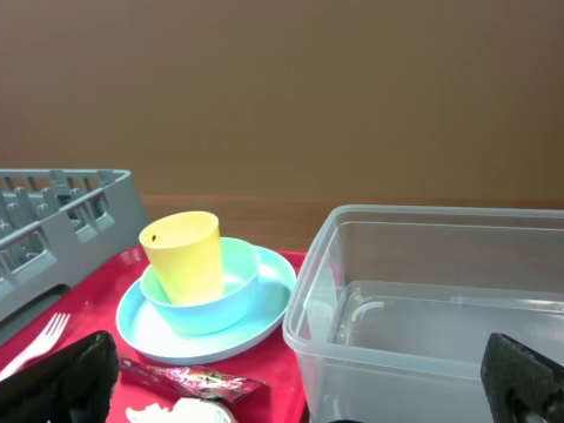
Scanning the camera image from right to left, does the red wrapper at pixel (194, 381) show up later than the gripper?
yes
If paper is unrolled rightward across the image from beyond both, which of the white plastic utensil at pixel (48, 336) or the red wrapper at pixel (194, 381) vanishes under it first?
the white plastic utensil
